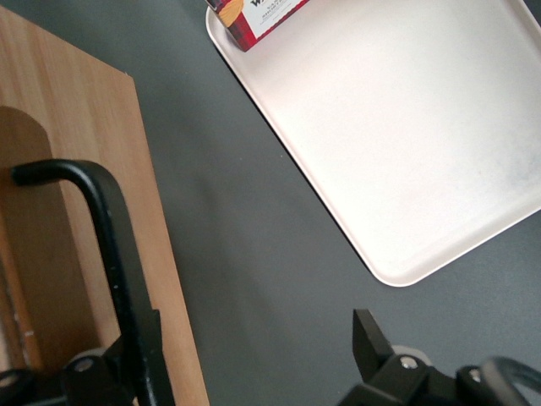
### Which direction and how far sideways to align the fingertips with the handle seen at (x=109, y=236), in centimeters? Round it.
Should be 5 cm left.

